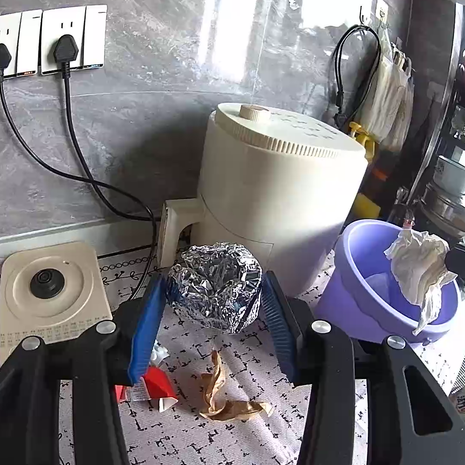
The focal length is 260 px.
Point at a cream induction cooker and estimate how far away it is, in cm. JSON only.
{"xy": [52, 293], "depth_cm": 30.5}
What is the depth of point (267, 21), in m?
0.358
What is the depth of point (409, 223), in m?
0.511
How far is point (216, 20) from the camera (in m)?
0.324
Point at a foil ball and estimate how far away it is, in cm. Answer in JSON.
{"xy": [213, 282], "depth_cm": 10.6}
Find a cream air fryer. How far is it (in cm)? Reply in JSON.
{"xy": [279, 178], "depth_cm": 25.8}
